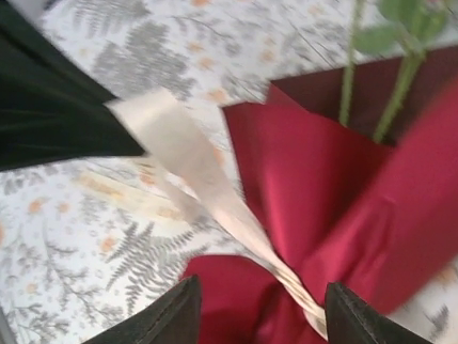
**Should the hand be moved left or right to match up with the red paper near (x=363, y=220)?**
Right.

